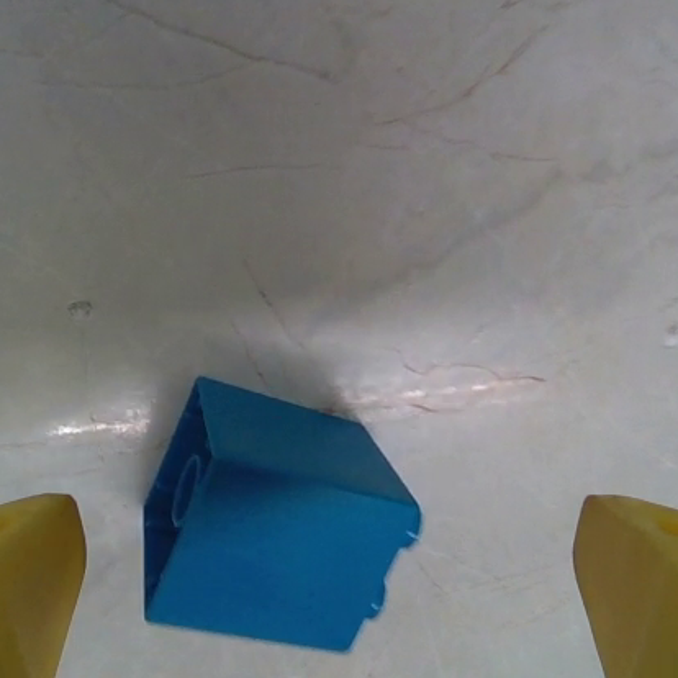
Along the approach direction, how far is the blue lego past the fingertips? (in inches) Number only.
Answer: 0.3
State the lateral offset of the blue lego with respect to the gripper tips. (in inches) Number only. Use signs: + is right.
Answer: -0.3
